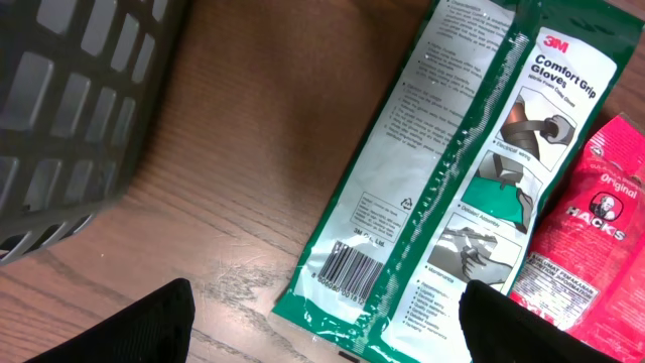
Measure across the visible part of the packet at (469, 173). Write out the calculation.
True size: about 12.5 cm
Edges: (373, 123), (539, 209)
Apparent size = sqrt((539 - 373)^2 + (209 - 123)^2) = 187 px
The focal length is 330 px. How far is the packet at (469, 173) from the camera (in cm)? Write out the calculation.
Depth = focal length * true size / apparent size = 330 * 12.5 / 187 = 22.1 cm
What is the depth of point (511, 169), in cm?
21.4
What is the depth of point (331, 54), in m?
0.232
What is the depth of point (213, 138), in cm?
23.0
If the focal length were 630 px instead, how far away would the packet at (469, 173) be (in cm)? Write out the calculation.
Depth = focal length * true size / apparent size = 630 * 12.5 / 187 = 42.1 cm
